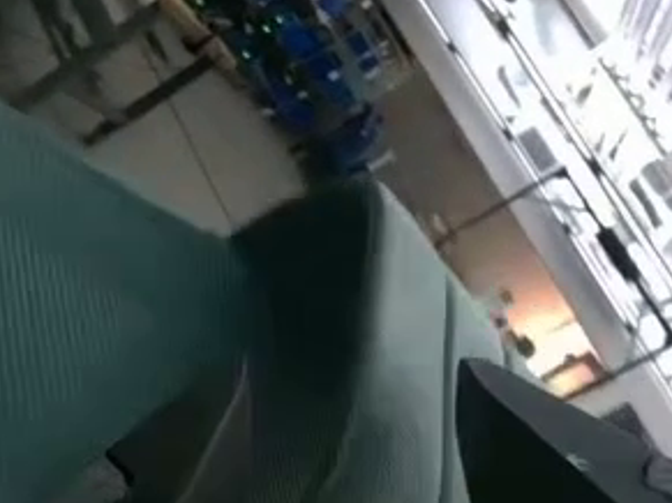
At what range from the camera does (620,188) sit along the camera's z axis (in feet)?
15.85

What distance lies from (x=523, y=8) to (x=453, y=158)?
1073 millimetres

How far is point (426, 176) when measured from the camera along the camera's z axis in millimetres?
5176

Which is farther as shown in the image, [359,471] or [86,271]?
[86,271]

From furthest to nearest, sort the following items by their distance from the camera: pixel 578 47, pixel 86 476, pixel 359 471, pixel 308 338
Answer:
pixel 578 47, pixel 308 338, pixel 359 471, pixel 86 476

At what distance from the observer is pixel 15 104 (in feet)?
10.05

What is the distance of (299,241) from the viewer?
0.526 ft

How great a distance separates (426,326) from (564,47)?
17.044 ft

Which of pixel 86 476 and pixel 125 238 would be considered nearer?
pixel 86 476

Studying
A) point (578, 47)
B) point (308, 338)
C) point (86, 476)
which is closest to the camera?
point (86, 476)

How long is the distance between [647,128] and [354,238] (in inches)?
195.01

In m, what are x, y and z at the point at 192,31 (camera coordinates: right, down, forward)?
(-0.622, -0.954, 3.242)

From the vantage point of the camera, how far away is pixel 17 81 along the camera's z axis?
318.2 cm

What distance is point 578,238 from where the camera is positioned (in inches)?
192.91

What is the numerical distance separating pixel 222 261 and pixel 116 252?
0.95 inches

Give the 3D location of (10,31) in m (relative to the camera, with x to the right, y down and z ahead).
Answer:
(-1.498, -1.014, 3.392)

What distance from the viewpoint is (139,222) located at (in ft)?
0.53

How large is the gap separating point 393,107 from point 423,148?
14.10 inches

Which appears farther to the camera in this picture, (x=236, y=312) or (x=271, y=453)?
(x=236, y=312)

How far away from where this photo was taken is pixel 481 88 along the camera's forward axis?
5.18 meters

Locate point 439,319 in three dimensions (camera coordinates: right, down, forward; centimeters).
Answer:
(2.0, 1.3, 14.8)

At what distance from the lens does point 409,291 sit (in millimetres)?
144

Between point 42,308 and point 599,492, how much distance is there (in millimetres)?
101
